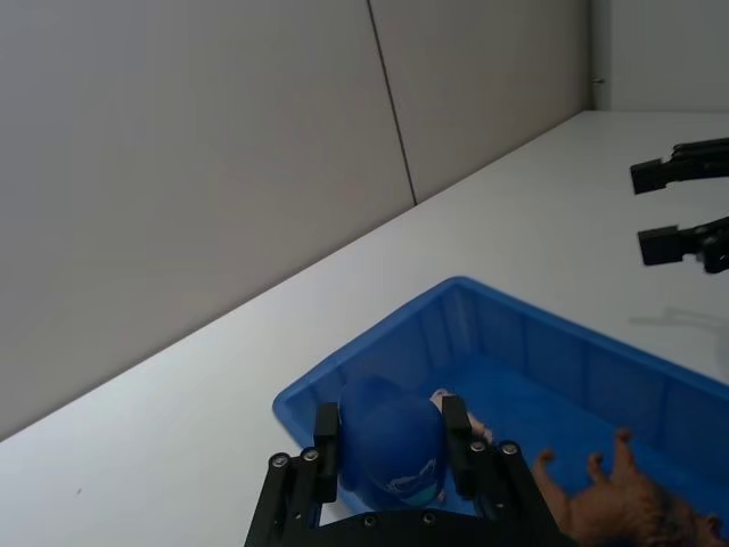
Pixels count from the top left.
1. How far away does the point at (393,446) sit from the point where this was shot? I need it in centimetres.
About 15.3cm
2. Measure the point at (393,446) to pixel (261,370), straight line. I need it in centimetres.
About 30.4cm
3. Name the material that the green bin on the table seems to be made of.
The bin is blue, and looks plastic.
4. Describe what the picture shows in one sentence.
A black gripper holds a rounded dark blue object over a blue bin containing a brown figure and a smaller pale item, on a white surface beside a plain wall, with part of another black gripper at the right.
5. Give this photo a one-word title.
Grasp
